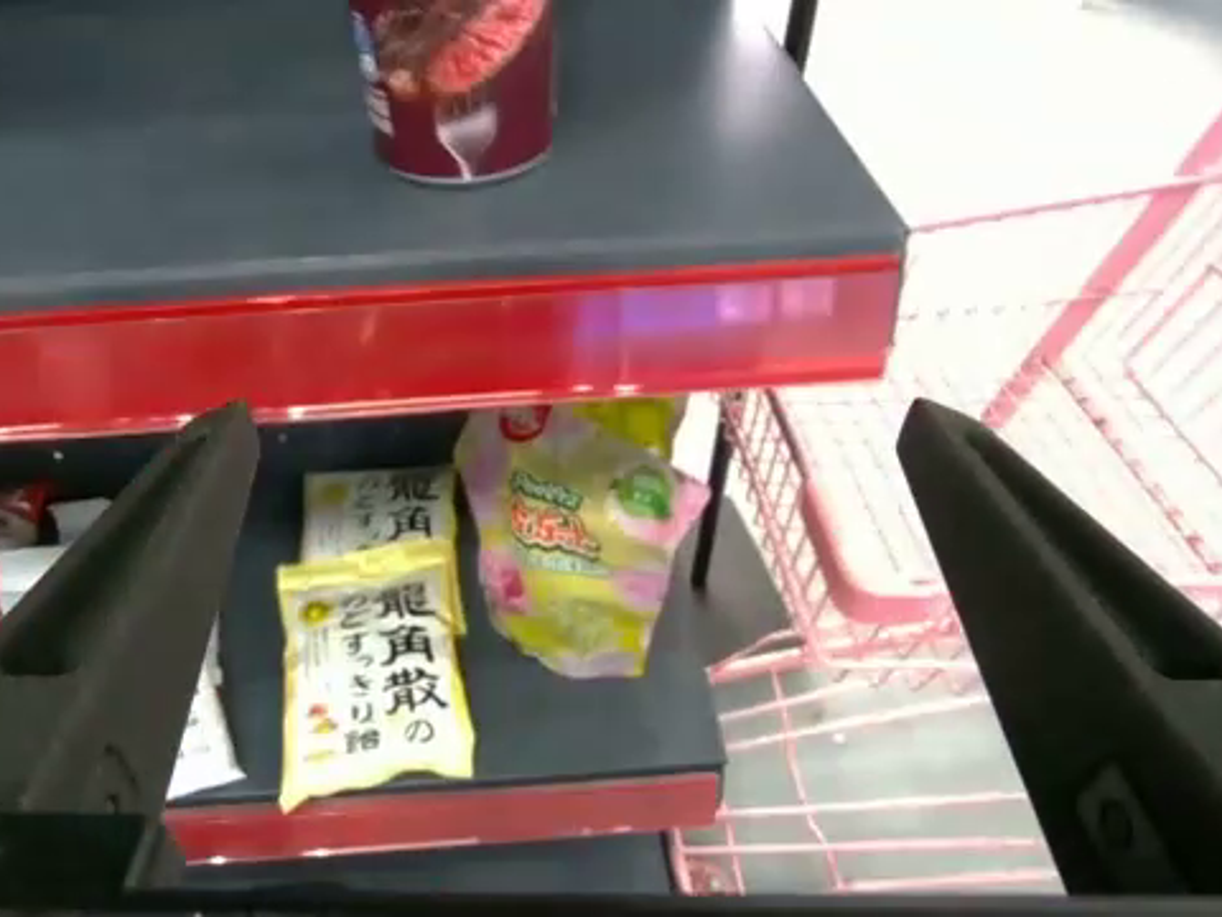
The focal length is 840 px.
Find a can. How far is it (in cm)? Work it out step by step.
Location: (456, 54)
Endpoints: (367, 92), (553, 92)
Apparent span = 553 - 367 = 186 px
Actual span ≈ 6.5 cm
Distance = focal length · actual span / apparent span = 840 · 6.5 / 186 = 29.4 cm
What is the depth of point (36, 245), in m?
0.286
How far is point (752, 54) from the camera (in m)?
0.380
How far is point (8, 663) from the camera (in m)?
0.080
